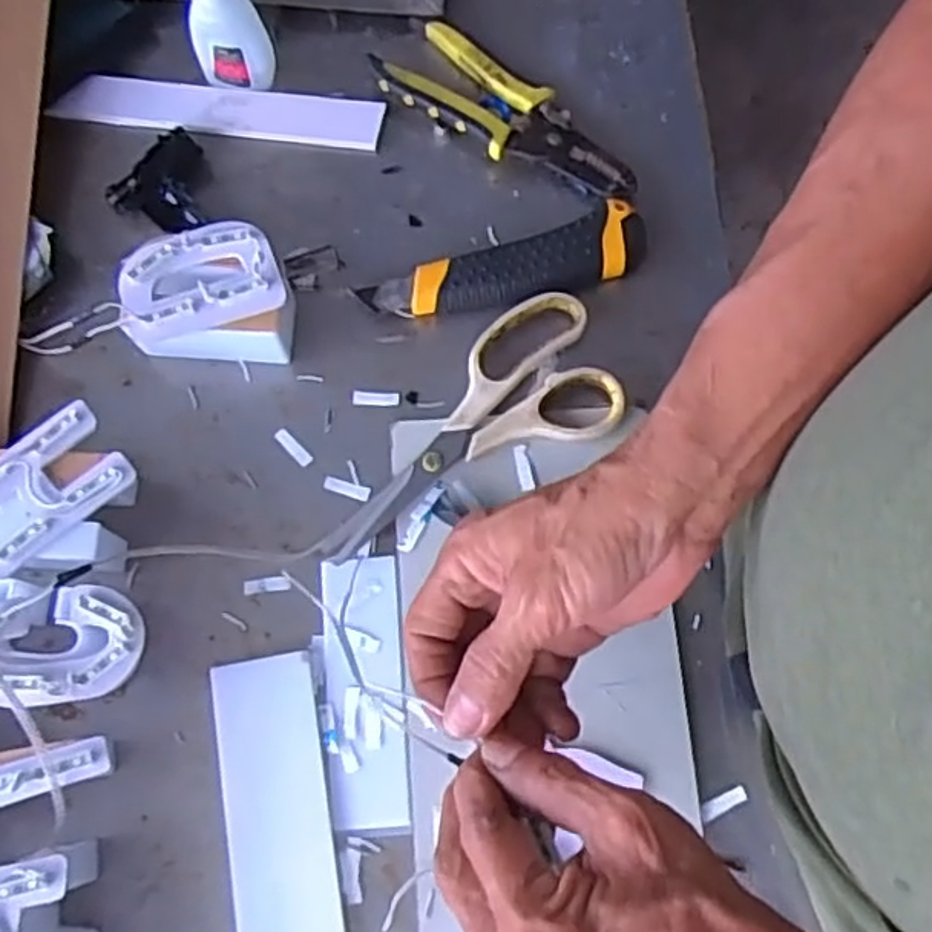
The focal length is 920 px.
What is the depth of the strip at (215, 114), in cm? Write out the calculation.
Edge pixels: (61, 97), (382, 127)
Real span across the line of sight ≈ 19.6 cm
Apparent span = √((382 - 61)² + (127 - 97)²) = 322 px
Depth = focal length · real span / apparent span = 920 · 19.6 / 322 = 56.0 cm
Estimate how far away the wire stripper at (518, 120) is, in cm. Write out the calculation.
Edge pixels: (371, 53), (604, 198)
Real span across the line of sight ≈ 16.3 cm
Apparent span = √((604 - 371)² + (198 - 53)²) = 274 px
Depth = focal length · real span / apparent span = 920 · 16.3 / 274 = 54.7 cm
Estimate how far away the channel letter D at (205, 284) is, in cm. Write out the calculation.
Edge pixels: (117, 294), (291, 294)
Real span across the line of sight ≈ 9.5 cm
Apparent span = 291 - 117 = 174 px
Depth = focal length · real span / apparent span = 920 · 9.5 / 174 = 50.2 cm
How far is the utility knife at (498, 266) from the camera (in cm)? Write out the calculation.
Edge pixels: (374, 311), (643, 220)
Real span across the line of sight ≈ 16.0 cm
Apparent span = √((643 - 374)² + (311 - 220)²) = 284 px
Depth = focal length · real span / apparent span = 920 · 16.0 / 284 = 51.8 cm
